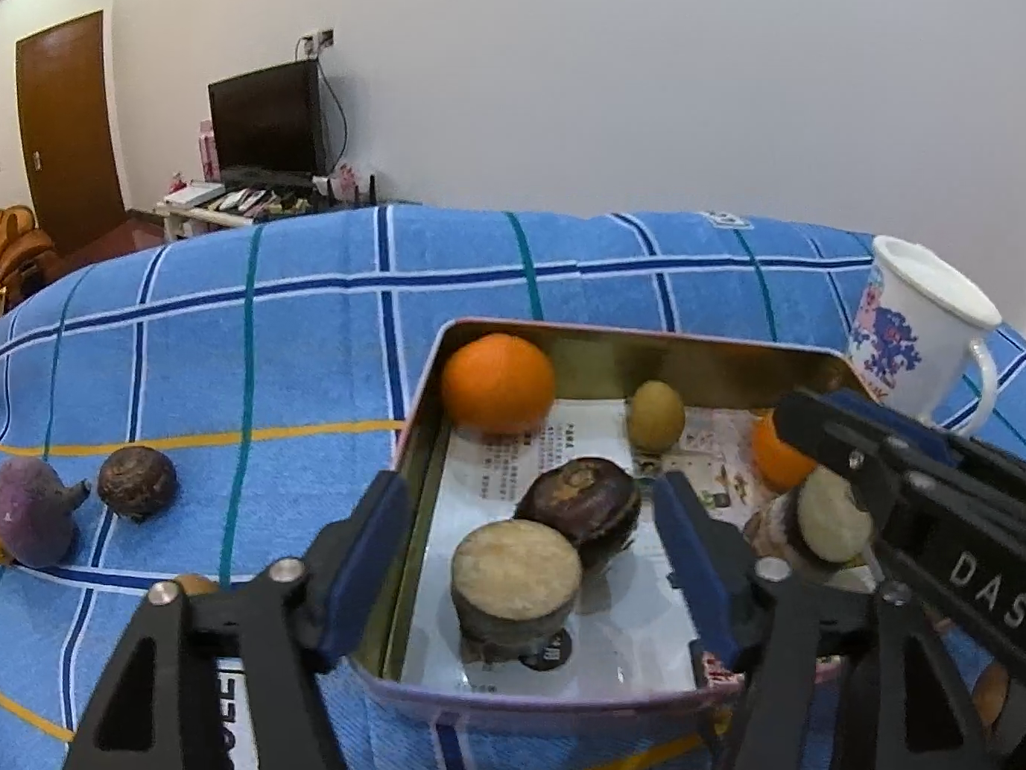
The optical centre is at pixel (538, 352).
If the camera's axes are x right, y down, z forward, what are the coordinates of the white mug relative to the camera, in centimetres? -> (20.6, -1.7, 18.5)
